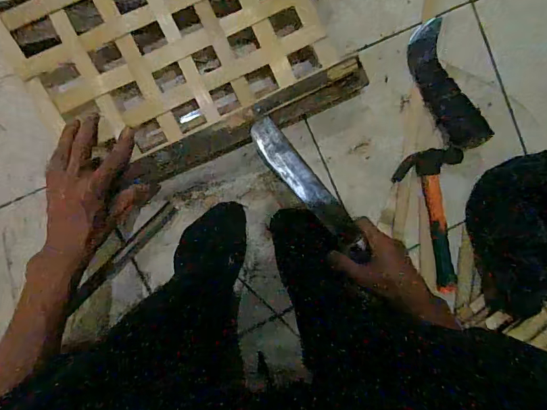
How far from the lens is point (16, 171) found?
1.636ft

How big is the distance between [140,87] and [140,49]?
0.145 ft

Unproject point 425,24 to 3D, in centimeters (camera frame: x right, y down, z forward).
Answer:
(21.9, -25.9, 54.1)

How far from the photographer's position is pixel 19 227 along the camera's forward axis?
51.4cm

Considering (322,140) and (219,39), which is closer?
(219,39)

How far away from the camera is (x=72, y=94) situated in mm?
461

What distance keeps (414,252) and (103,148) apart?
44.9 cm

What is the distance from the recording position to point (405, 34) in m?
0.541

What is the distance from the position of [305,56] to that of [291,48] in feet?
0.067

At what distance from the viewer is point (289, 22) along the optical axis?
47.0 centimetres

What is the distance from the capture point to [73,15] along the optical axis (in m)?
0.441

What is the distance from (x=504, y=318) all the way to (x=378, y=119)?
34.9 cm

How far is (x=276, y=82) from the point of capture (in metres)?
0.476

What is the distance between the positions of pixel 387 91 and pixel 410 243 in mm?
226

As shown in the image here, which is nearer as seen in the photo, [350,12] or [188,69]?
[188,69]

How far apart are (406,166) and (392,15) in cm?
21.7

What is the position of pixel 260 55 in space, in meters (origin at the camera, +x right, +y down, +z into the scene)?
(-0.015, -0.185, 0.472)

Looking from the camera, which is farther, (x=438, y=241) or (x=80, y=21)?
(x=438, y=241)

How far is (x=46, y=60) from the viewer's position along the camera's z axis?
0.451 meters

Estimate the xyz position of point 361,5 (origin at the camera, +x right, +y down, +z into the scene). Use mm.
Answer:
(123, -279, 529)

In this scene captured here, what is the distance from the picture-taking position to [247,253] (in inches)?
21.65
